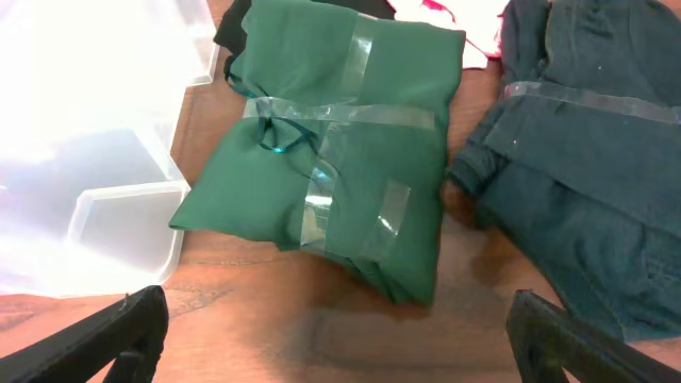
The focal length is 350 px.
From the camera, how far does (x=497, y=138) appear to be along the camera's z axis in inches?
7.32

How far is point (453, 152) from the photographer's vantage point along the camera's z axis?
224 mm

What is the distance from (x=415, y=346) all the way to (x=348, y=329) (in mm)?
34

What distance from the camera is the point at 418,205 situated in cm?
17.5

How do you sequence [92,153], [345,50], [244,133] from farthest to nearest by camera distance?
1. [92,153]
2. [345,50]
3. [244,133]

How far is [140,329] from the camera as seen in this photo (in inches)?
3.24

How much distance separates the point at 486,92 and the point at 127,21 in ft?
0.821

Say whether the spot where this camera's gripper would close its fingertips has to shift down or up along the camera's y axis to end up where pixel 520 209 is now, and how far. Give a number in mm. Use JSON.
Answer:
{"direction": "up", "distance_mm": 25}

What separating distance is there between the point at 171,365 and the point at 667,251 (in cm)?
24.4

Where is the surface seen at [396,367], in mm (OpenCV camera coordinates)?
(29, 86, 167)

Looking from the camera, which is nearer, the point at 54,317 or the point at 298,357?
the point at 298,357

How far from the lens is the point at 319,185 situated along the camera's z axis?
172 millimetres

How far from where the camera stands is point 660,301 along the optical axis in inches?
5.99

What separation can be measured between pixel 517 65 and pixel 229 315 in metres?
0.233

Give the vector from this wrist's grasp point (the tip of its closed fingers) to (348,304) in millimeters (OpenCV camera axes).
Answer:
(6, 26, 90)

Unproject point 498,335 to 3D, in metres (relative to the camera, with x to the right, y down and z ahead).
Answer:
(0.079, 0.072, 0.169)

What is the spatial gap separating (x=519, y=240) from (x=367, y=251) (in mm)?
83

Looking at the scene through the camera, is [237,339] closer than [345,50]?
Yes

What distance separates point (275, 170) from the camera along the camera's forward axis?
176 mm

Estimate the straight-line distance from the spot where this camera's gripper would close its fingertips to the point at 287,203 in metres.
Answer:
0.082

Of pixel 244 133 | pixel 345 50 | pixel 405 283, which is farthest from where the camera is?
pixel 345 50

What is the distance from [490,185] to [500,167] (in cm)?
1.1

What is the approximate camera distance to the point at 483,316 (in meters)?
0.174

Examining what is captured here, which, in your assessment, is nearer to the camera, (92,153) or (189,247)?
(189,247)

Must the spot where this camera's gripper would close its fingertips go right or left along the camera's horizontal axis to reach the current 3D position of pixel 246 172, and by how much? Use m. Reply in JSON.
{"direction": "left", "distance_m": 0.046}

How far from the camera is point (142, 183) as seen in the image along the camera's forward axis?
0.235 meters

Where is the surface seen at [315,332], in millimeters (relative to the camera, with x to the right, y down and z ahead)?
(-11, 74, 179)
